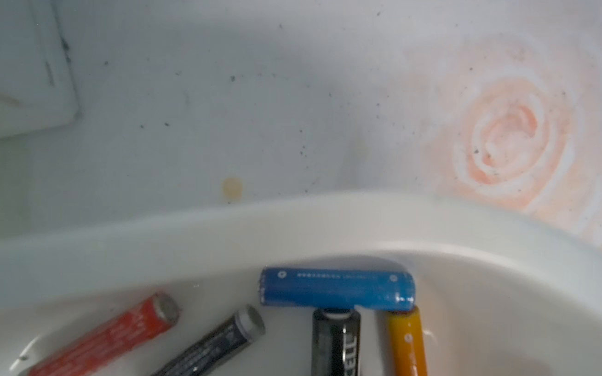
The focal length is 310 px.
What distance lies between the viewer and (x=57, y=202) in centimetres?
9.0

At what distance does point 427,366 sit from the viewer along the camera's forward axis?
87mm

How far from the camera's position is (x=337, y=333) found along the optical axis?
7.7cm

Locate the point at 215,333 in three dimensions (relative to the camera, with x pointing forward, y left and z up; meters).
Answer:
(0.086, 0.023, -0.038)

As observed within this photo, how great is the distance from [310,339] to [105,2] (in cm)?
10.0

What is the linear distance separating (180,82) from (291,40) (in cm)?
3.2

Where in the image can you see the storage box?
(187, 232)

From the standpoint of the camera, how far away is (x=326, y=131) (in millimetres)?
89

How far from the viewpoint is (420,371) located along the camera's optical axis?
83 mm

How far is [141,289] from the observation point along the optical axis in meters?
0.089

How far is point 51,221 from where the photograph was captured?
3.54 inches

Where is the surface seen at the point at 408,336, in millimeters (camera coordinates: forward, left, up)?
(83, -31, -40)

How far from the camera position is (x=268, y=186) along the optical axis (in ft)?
0.292

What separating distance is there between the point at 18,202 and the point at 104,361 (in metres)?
0.045
